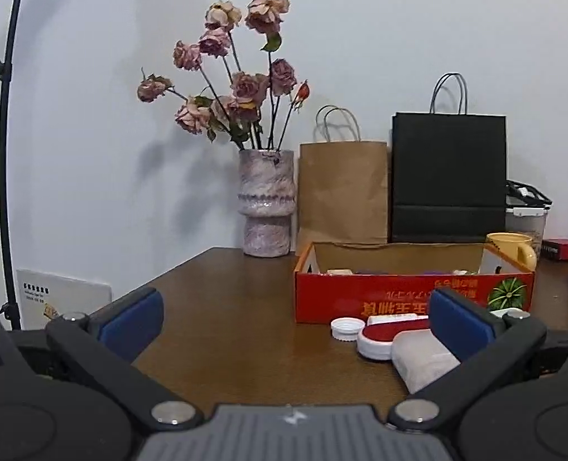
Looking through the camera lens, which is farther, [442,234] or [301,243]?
[301,243]

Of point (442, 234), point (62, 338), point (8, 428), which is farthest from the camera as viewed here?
point (442, 234)

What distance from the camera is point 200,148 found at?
103.9 cm

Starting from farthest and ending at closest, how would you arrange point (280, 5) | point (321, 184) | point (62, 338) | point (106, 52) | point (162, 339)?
point (106, 52) → point (321, 184) → point (280, 5) → point (162, 339) → point (62, 338)

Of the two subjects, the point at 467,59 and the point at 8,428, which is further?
the point at 467,59

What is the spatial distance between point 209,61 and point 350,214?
1.715ft

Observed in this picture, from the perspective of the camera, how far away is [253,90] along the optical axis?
0.781 meters

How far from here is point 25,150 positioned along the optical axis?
1161 millimetres

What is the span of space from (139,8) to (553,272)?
1236mm

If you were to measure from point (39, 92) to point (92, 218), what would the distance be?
1.499 ft

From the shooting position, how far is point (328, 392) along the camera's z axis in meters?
0.367

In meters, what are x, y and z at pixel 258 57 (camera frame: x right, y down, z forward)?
(-0.065, -0.426, 0.969)

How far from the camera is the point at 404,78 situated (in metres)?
0.909

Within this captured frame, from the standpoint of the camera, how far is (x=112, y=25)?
1.038 m

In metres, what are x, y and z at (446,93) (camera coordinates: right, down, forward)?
(0.383, -0.319, 0.893)

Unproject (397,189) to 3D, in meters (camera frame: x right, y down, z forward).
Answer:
(0.238, -0.083, 0.851)

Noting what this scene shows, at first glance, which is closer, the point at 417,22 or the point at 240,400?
the point at 240,400

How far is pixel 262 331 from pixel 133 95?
82.9 centimetres

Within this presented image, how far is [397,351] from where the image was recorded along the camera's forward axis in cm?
38.9

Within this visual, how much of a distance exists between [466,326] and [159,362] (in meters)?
0.381

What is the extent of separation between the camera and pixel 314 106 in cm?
96.3

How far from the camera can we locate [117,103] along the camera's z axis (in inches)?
42.05

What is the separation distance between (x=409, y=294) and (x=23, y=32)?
142.5cm
